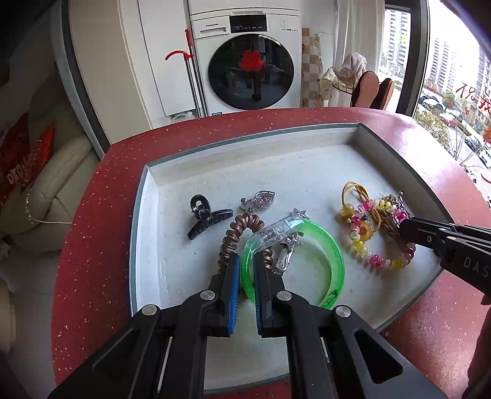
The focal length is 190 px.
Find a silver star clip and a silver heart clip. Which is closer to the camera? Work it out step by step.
Silver star clip: pixel (287, 254), depth ~ 13.9 cm
Silver heart clip: pixel (261, 198), depth ~ 17.2 cm
Compare the depths: 13.9 < 17.2
Closer: silver star clip
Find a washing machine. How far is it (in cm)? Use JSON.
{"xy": [252, 61], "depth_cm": 80.0}
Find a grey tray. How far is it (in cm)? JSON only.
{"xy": [147, 196], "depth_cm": 17.2}
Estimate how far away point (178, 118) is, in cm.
103.5
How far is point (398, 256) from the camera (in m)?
0.129
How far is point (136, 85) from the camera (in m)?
0.574
